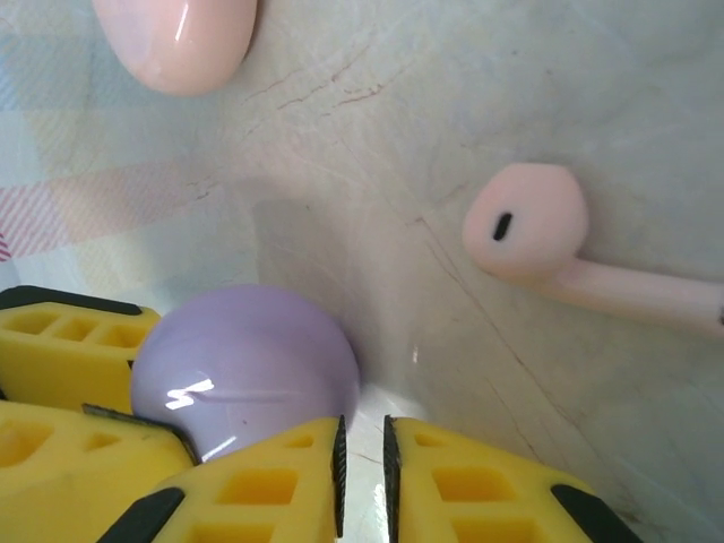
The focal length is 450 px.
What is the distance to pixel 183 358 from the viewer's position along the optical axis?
0.295ft

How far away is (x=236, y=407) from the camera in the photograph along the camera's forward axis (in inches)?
3.49

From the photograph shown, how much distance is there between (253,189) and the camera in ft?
0.372

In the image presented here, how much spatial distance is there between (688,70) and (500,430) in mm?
62

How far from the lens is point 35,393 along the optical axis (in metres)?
0.108

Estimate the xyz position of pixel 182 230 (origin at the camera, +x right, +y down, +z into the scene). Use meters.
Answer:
(-0.060, -0.015, 0.152)

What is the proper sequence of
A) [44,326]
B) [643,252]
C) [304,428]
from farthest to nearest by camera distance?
[44,326] > [304,428] > [643,252]

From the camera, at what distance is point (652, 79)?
50mm

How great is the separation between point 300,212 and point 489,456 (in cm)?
6.4

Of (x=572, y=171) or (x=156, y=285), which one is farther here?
(x=156, y=285)

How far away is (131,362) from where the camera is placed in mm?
108

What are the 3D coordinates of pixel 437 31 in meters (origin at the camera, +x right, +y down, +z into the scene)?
(0.012, -0.036, 0.066)

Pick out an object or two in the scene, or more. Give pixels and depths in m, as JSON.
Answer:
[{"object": "pale pink plastic earbud", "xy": [526, 221], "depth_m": 0.054}]

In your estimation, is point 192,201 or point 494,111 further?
point 192,201

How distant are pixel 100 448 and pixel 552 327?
0.084m

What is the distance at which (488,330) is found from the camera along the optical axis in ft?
0.252

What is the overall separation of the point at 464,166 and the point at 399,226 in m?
0.018

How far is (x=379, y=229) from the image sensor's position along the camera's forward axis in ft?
0.286
